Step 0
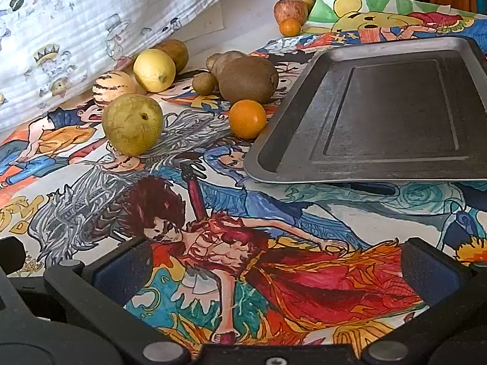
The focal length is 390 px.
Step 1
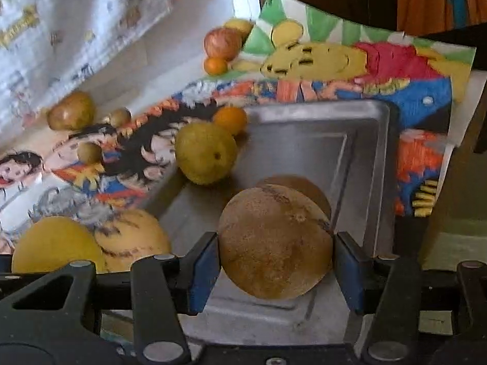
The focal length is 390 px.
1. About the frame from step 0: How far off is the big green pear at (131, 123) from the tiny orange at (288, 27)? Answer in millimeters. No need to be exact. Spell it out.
four hundred three millimetres
